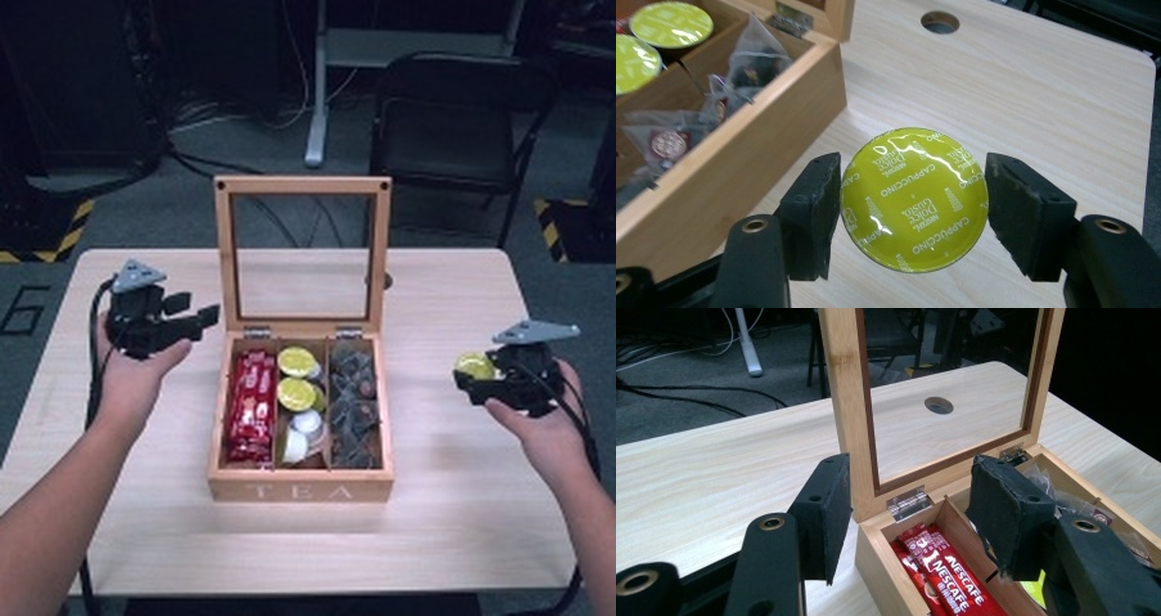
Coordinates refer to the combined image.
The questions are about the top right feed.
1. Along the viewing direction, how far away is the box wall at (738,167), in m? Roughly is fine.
Looks like 0.18m.
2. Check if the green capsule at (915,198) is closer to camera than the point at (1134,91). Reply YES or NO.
YES.
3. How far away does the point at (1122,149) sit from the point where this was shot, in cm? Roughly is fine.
Roughly 26cm from the viewpoint.
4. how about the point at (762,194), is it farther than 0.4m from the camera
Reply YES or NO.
NO.
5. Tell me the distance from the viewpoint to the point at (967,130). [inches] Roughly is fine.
I'd estimate 11in.
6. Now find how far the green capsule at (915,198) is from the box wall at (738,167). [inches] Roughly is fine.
Roughly 6in in a straight line.
